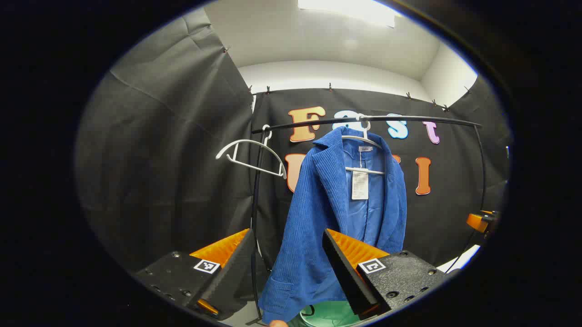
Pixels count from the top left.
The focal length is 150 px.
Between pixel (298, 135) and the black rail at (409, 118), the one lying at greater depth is pixel (298, 135).
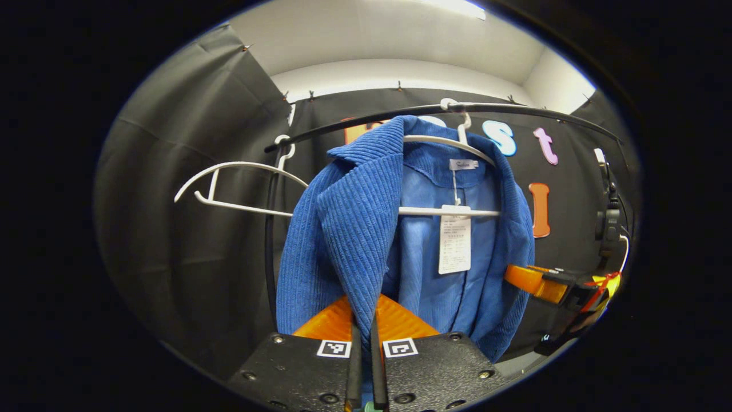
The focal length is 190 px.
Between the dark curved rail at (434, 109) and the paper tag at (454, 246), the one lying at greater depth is the dark curved rail.
